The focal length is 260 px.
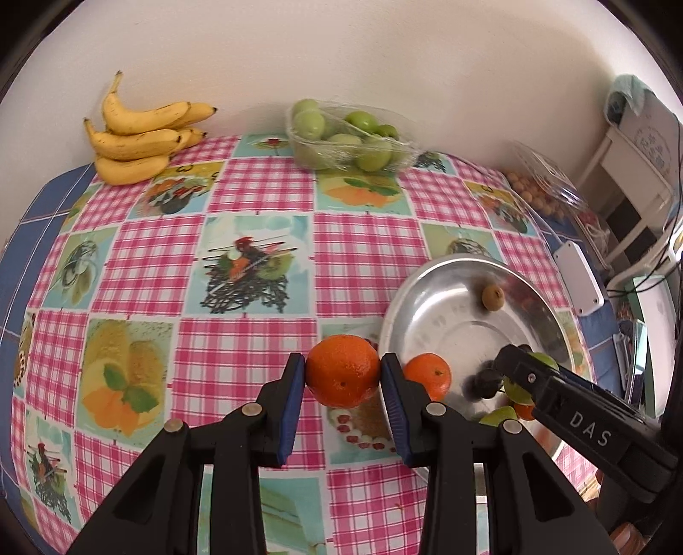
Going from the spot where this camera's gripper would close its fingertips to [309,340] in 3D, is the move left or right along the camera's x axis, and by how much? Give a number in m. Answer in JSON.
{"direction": "left", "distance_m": 0.025}

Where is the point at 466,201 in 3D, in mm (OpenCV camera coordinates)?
(188, -138, 342)

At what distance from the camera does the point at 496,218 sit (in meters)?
0.34

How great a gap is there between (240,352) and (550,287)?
1.325 feet

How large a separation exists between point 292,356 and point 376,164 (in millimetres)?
296

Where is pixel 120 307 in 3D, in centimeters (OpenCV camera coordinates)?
(-22.0, 1.4, 19.4)

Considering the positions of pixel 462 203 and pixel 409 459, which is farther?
pixel 462 203

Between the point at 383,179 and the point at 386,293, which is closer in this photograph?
the point at 386,293

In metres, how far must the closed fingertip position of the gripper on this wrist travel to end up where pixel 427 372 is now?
0.08

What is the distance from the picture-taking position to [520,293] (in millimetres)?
247

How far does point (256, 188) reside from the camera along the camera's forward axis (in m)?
0.29

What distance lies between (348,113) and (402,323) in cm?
30.7

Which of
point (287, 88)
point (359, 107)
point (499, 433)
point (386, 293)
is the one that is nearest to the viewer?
point (499, 433)

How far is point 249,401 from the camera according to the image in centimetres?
18.1

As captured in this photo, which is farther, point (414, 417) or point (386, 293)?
point (386, 293)

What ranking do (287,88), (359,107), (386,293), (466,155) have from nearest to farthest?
(386,293)
(287,88)
(359,107)
(466,155)

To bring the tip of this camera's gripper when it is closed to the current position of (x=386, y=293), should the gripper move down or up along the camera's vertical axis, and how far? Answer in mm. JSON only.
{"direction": "up", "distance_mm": 34}

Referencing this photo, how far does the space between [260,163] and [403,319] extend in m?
0.29

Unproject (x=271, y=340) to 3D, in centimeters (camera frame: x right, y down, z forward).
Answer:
(-5.6, 3.8, 20.8)

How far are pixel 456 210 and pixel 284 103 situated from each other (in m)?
0.31

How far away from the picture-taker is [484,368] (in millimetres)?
220

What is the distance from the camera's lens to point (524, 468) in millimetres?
43

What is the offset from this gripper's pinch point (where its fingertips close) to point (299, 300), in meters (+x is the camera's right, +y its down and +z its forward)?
(-0.036, -0.028, 0.099)

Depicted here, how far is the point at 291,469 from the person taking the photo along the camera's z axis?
15.9 cm

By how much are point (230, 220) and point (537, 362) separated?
299mm

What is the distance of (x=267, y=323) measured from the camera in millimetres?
214

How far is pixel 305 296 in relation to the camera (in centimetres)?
23.2
